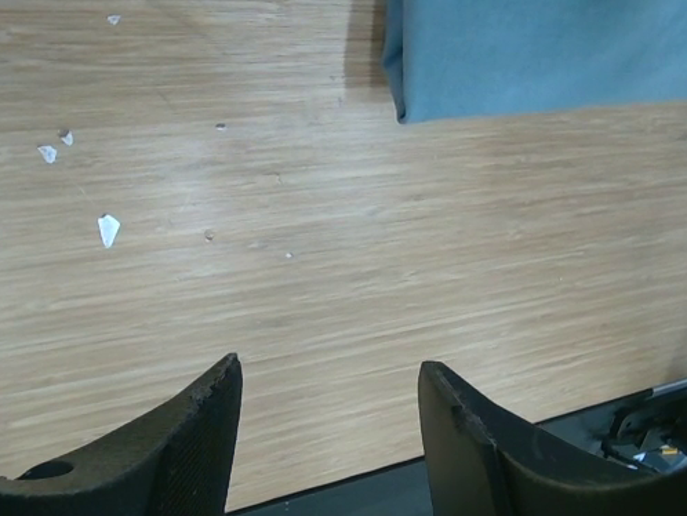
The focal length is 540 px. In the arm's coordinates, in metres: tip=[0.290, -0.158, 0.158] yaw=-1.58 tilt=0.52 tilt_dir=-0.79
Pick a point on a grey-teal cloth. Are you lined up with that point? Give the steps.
Grey-teal cloth: at (484, 39)
Going straight down, the gripper lands at: (226, 198)
Gap right in the image ≈ 0.117 m
Gap up in the image ≈ 0.071 m
Image right, in the arm's axes = (cos(yaw), sin(yaw)) = (cos(-1.58), sin(-1.58)) = (-0.009, -1.000)
Image up, in the arm's axes = (-sin(yaw), cos(yaw)) = (1.000, -0.009)
Move = gap right × image right + gap up × image up = 0.117 × (-0.009, -1.000) + 0.071 × (1.000, -0.009) = (0.070, -0.118) m
Goal = tip + move = (0.290, -0.158) + (0.070, -0.118) = (0.360, -0.276) m
Length of the move = √(0.070² + (-0.118)²) = 0.137 m
Lined up (within 0.02 m)? 0.137 ≥ 0.02, so no
